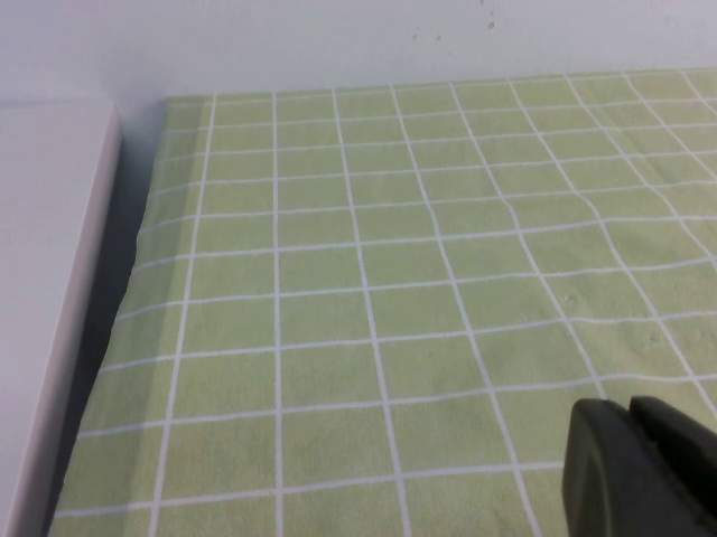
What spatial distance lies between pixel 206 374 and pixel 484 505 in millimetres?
148

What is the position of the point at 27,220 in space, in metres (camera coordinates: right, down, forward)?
(-0.212, -0.037, 0.444)

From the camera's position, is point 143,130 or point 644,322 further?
point 143,130

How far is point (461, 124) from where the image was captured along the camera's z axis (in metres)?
0.538

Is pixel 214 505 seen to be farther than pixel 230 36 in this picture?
No

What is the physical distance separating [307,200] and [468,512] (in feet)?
0.806

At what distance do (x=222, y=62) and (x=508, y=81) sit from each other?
0.246 m

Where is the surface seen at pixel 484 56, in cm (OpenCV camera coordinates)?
(11.3, -19.2, 58.9)

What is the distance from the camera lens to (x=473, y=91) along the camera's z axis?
58.3 cm

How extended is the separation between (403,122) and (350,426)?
304 mm

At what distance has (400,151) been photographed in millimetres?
508

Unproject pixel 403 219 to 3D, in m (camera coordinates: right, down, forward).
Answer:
(0.032, -0.038, 0.439)

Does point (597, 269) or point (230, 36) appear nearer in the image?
point (597, 269)

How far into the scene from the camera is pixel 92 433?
31.4 centimetres

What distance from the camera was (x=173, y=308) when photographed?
37.7 centimetres

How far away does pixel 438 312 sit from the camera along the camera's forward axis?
1.215 ft

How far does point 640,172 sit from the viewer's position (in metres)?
0.475

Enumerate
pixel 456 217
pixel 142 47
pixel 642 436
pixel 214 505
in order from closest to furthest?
1. pixel 642 436
2. pixel 214 505
3. pixel 456 217
4. pixel 142 47

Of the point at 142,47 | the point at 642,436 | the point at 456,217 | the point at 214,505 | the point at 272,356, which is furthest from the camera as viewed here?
the point at 142,47

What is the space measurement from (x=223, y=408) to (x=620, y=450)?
0.838ft

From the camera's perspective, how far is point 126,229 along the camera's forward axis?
25.19 inches

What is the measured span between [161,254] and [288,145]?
0.491 feet

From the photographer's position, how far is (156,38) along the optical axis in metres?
0.543
